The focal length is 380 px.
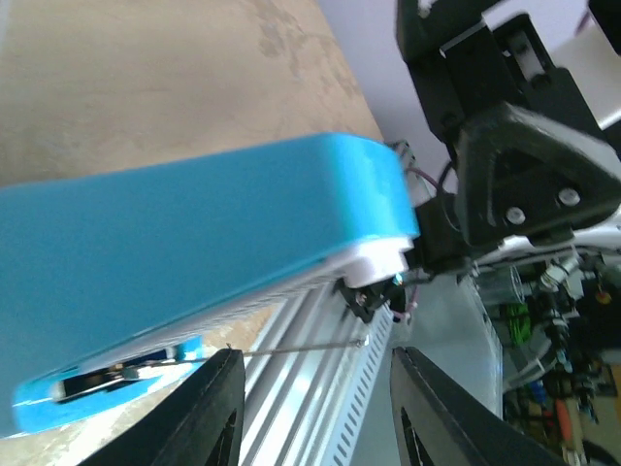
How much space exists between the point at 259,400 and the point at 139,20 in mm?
313

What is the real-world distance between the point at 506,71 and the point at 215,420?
21.4 cm

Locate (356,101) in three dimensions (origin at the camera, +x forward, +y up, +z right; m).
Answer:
(0.604, 0.212, 0.071)

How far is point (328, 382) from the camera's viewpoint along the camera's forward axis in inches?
14.58

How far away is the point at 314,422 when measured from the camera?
13.42 inches

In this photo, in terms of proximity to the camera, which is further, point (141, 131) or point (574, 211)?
point (141, 131)

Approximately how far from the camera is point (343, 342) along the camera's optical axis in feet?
1.34

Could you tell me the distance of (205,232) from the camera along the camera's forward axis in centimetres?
9.2

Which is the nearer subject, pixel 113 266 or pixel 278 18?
pixel 113 266

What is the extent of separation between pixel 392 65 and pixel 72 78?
0.55 meters

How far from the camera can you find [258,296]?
0.296ft

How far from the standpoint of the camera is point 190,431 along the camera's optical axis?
61 millimetres

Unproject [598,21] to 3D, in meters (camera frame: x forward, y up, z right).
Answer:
(0.178, 0.100, 0.135)

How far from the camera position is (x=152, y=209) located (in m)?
0.10

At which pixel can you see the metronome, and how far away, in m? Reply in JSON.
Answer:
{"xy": [194, 262], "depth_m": 0.093}

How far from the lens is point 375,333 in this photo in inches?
18.31

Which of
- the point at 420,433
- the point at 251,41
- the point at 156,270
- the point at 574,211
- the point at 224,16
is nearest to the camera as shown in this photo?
the point at 420,433

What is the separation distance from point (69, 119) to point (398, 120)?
1.956ft
